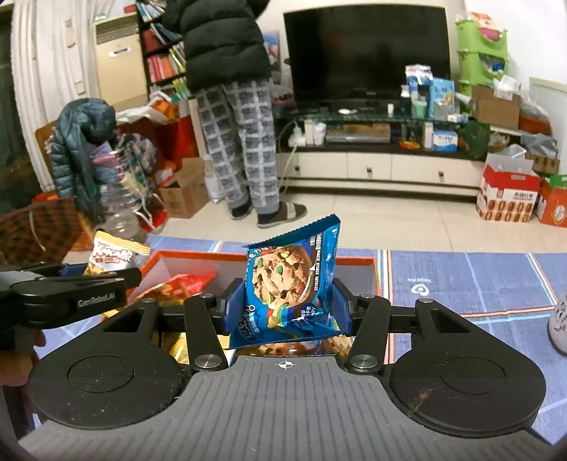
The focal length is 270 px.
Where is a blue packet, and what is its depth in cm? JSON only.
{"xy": [290, 271], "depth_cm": 13.5}
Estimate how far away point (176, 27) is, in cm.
91.6
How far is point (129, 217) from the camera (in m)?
0.395
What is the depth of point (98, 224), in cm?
128.0
